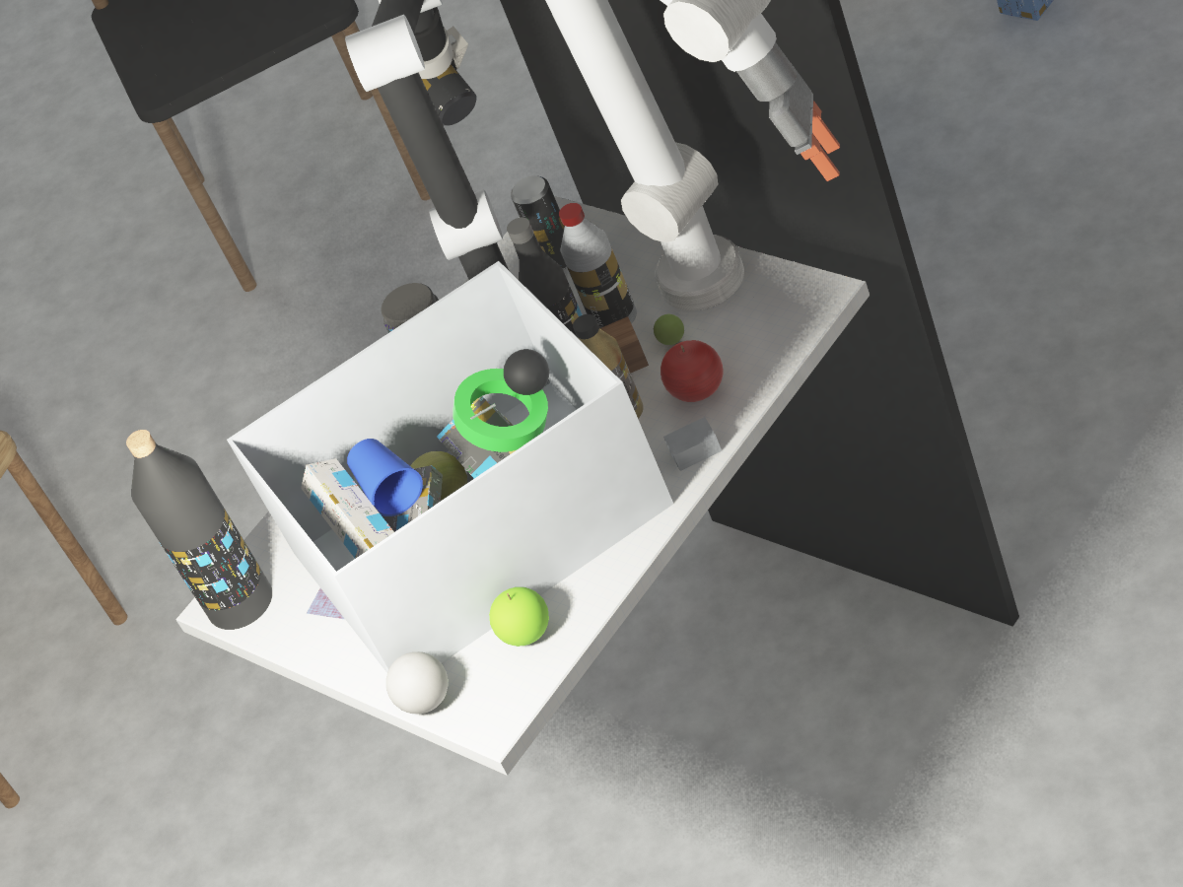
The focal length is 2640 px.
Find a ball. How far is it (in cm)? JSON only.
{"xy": [525, 372], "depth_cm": 320.5}
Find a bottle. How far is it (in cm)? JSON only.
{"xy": [594, 268], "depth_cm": 336.1}
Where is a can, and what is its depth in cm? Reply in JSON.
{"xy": [540, 214], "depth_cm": 348.1}
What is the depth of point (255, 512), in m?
4.61
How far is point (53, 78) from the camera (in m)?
5.71
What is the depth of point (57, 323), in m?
5.13
